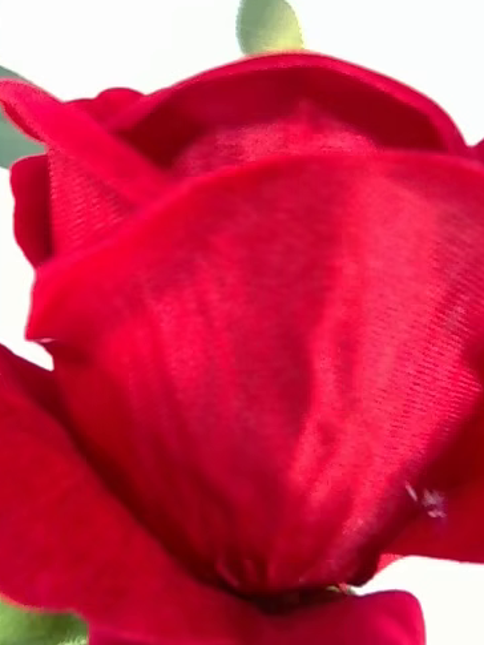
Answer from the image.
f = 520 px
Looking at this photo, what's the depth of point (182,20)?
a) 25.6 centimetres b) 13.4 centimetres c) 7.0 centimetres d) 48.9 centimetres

a) 25.6 centimetres

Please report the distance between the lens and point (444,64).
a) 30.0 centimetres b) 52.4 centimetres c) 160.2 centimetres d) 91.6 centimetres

a) 30.0 centimetres

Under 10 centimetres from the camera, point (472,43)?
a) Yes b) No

b) No

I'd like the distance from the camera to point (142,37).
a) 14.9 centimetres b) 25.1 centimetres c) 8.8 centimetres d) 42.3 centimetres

b) 25.1 centimetres

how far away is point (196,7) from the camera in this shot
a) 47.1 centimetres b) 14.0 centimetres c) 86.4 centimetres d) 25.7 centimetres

d) 25.7 centimetres

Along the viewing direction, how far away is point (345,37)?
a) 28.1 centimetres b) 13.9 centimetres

a) 28.1 centimetres

